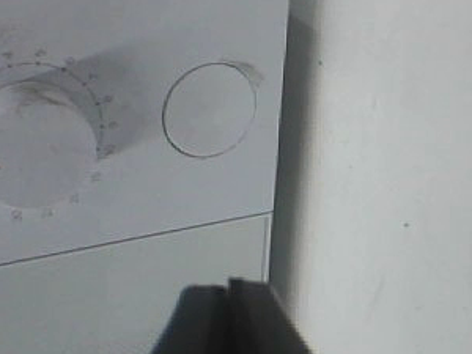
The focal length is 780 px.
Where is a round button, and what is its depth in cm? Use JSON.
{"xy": [211, 110], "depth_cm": 27.6}
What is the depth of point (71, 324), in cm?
29.0
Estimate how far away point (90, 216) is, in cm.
27.4
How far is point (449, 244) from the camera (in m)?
0.24
